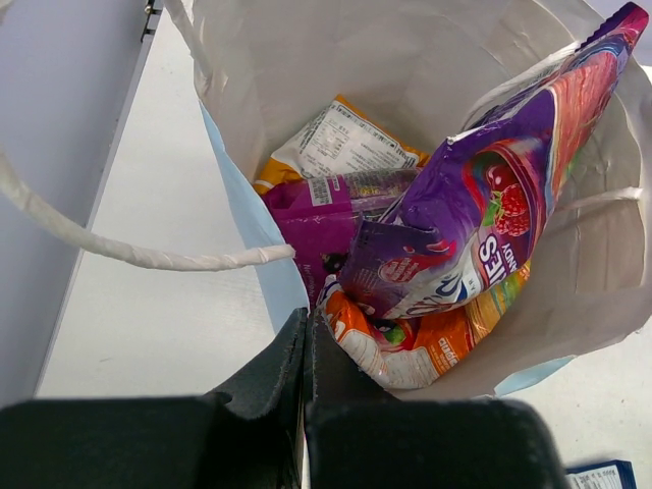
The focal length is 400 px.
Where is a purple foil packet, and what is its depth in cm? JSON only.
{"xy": [465, 226], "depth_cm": 13.5}
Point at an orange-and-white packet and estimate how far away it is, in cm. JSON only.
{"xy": [340, 143], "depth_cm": 29.7}
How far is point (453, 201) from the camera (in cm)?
13.0
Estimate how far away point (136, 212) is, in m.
0.396
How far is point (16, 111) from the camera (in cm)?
33.8
